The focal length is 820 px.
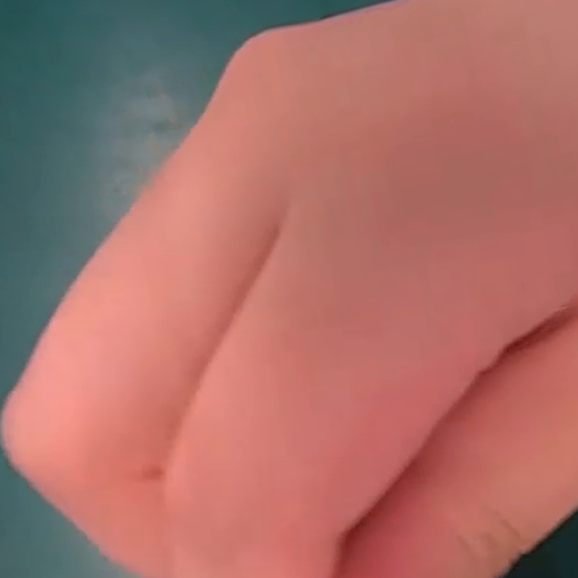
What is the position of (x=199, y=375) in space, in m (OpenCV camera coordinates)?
(-0.009, 0.009, 0.081)

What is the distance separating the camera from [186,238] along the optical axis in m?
0.08

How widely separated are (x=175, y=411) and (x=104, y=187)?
0.18 m

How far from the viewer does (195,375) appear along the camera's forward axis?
0.08m

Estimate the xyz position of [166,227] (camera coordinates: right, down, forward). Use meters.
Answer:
(-0.013, -0.006, 0.084)

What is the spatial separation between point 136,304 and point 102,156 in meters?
0.19

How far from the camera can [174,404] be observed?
81mm

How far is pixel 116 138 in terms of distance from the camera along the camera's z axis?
0.26m

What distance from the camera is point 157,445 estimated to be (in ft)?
0.26

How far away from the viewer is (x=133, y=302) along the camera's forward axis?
82 millimetres

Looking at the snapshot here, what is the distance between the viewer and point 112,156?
0.26m

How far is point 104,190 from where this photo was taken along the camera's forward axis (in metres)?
0.25

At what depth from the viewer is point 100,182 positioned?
0.834ft

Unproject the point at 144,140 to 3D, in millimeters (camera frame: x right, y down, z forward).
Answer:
(-46, -47, 260)
